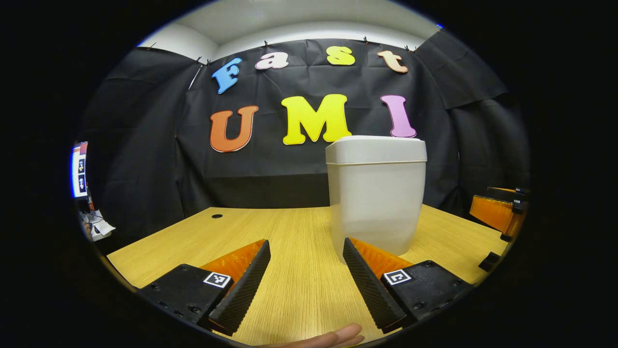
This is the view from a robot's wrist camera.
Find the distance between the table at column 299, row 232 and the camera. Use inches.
Approx. 17.2 inches.

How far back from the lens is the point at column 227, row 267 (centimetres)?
Approx. 8.4 centimetres.

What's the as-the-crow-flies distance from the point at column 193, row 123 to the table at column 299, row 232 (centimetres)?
Approx. 86.8 centimetres.

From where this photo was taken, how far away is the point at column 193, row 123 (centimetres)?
Approx. 67.0 centimetres.

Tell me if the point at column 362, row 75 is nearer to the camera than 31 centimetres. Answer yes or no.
No.

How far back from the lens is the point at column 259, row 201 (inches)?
Approx. 27.3 inches.

